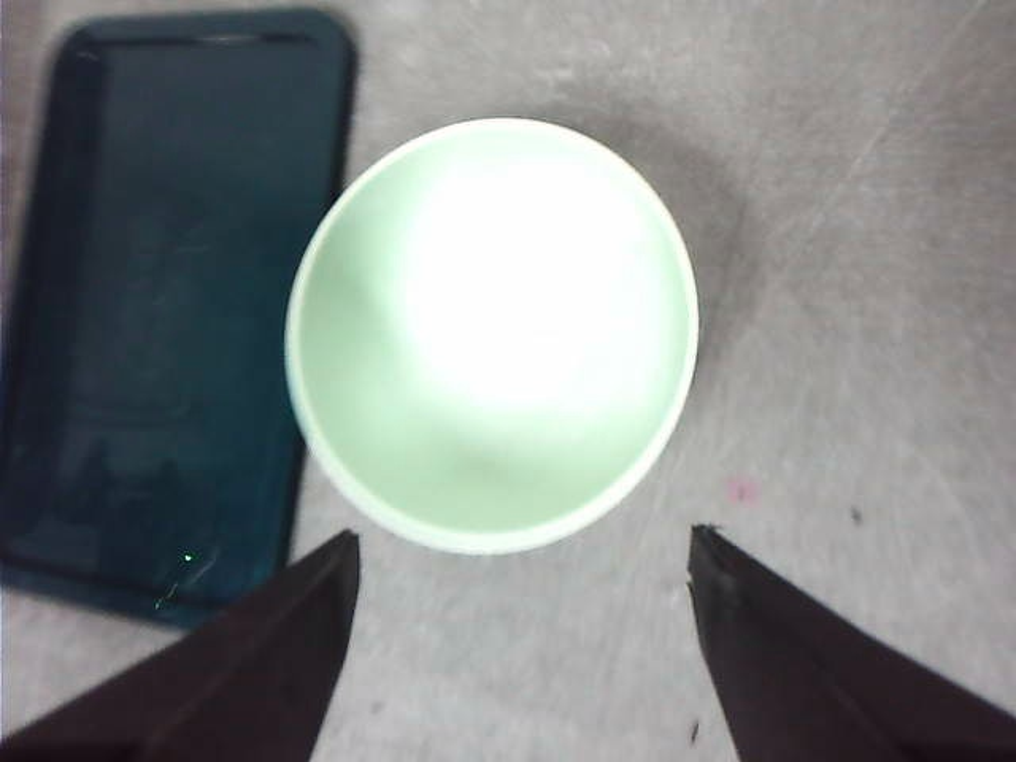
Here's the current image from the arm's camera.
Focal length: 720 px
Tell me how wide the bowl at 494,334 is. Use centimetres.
13.7 centimetres
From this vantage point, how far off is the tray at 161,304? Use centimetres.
Looks like 32.0 centimetres.
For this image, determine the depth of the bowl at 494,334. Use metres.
0.285 metres.
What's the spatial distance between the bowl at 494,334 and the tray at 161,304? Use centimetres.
Looks like 15.4 centimetres.
